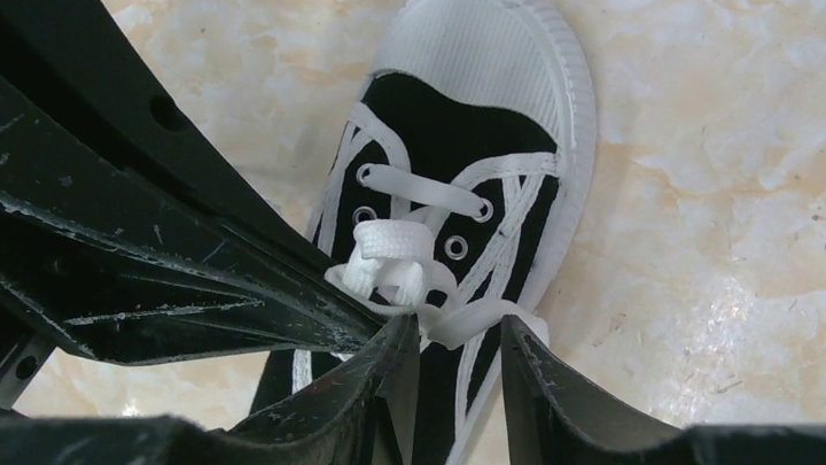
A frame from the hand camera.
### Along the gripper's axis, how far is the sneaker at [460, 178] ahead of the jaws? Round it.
5 cm in the pointing direction.

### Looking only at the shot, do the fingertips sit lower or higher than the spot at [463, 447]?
In the shot, the fingertips appear higher than the spot at [463, 447].

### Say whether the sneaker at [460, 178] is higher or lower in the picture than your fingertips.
In the picture, the sneaker at [460, 178] appears higher than the fingertips.

